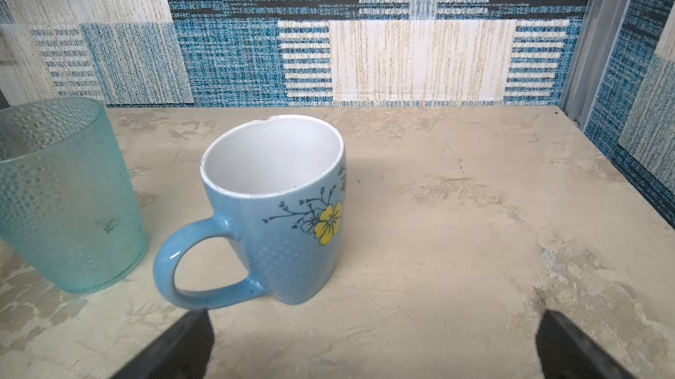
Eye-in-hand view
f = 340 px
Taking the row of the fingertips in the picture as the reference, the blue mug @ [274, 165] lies above it.
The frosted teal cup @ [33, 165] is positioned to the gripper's left.
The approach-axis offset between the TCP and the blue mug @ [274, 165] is 6.0 in.
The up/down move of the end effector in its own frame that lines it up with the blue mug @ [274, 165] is 1.5 in down.
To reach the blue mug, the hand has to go left.
